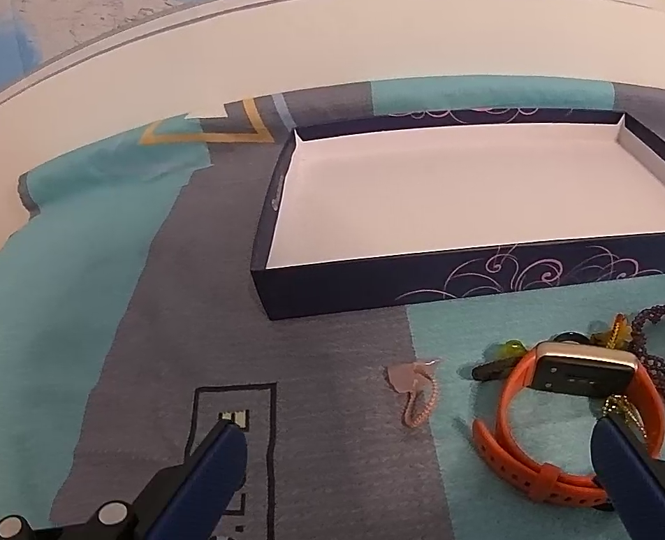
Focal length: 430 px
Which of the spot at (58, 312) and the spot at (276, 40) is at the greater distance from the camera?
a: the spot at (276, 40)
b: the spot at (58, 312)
a
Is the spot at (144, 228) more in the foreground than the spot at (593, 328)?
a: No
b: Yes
a
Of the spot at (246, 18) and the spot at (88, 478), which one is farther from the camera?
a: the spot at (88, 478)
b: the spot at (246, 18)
b
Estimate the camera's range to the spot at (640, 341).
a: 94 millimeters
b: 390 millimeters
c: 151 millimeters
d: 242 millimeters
c
